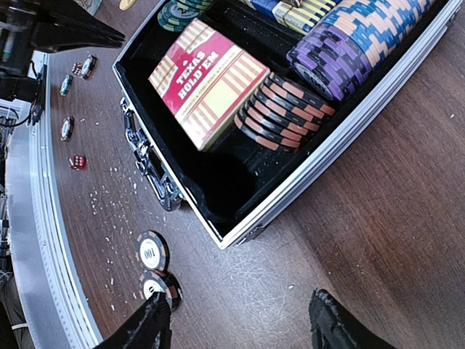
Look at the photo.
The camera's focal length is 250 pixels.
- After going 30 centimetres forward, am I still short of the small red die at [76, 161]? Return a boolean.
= false
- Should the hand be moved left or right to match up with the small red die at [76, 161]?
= left
